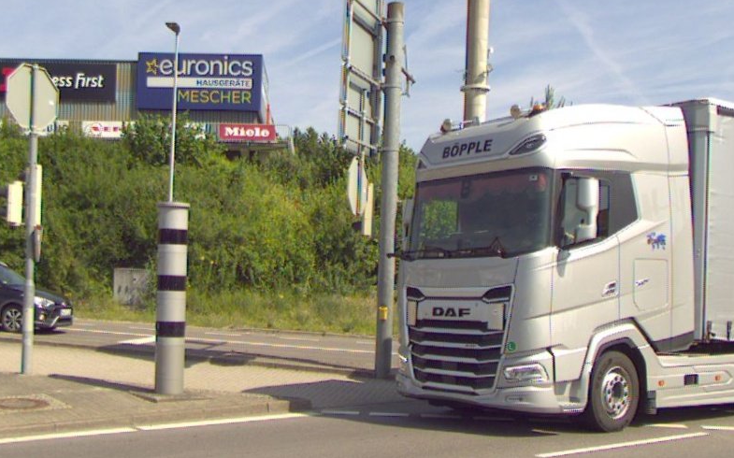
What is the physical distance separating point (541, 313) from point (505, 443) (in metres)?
1.97

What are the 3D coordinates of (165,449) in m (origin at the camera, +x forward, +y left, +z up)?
(8.77, 1.98, -2.07)

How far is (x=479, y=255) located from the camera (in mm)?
11691

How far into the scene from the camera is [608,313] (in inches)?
446

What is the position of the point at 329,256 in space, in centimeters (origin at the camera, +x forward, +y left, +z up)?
(3188, 136, -91)

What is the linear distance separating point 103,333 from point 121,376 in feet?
21.4

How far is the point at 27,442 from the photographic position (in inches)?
351

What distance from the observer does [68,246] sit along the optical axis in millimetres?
29094

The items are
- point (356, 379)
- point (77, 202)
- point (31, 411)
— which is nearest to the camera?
point (31, 411)

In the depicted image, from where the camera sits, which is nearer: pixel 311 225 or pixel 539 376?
pixel 539 376

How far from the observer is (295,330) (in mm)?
24941

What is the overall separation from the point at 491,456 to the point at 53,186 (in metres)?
25.5

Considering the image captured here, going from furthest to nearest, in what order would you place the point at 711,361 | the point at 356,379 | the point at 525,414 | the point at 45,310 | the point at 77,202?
the point at 77,202
the point at 45,310
the point at 356,379
the point at 711,361
the point at 525,414

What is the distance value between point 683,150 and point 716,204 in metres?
1.04

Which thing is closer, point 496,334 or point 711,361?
point 496,334

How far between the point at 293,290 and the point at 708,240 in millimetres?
18576

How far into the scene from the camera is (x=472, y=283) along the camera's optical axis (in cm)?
1170

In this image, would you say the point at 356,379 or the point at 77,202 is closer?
the point at 356,379

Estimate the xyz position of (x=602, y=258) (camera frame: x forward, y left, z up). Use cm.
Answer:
(1123, -270, -35)

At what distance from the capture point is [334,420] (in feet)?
35.9

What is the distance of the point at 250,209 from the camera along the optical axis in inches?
1293

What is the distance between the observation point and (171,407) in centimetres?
1105

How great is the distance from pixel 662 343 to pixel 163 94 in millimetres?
42965
